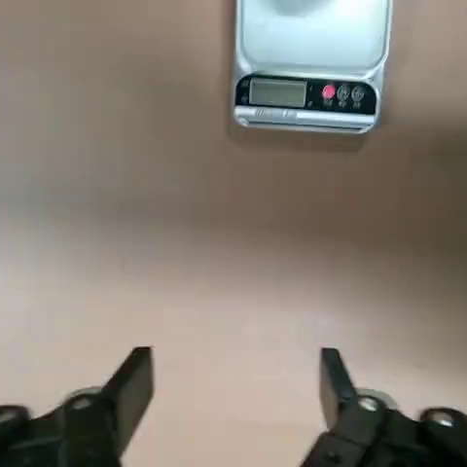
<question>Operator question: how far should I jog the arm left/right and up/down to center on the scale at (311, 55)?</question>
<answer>0.054 m right, then 0.196 m up</answer>
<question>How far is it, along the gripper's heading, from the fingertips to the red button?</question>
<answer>0.242 m</answer>
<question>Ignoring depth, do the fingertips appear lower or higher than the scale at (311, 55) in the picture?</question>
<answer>lower</answer>
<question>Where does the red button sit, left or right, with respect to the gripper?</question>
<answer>right</answer>
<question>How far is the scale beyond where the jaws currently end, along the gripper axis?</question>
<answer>0.224 m</answer>
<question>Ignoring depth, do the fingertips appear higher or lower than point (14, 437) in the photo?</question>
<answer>higher</answer>
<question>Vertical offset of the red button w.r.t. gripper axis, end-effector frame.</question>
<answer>0.168 m up</answer>
